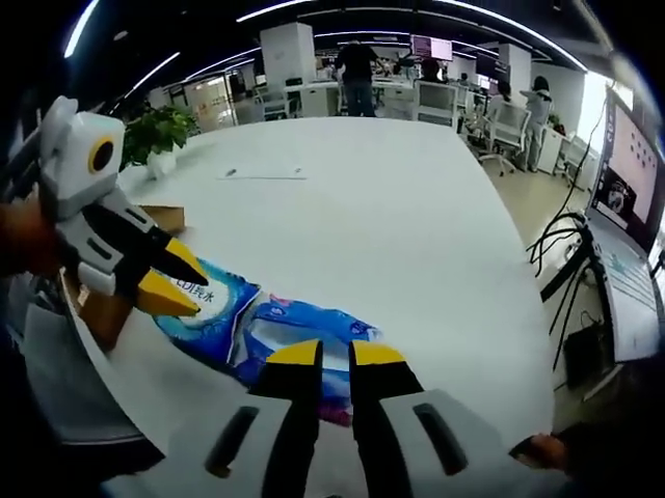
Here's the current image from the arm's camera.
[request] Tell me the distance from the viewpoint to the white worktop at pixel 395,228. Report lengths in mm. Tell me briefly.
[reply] The camera is 338 mm from the white worktop at pixel 395,228.
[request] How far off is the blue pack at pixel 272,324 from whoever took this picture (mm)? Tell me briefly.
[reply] Somewhere near 185 mm.
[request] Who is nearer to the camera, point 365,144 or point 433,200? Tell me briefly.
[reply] Point 433,200 is in front.
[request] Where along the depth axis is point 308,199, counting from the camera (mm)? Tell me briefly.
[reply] About 414 mm.
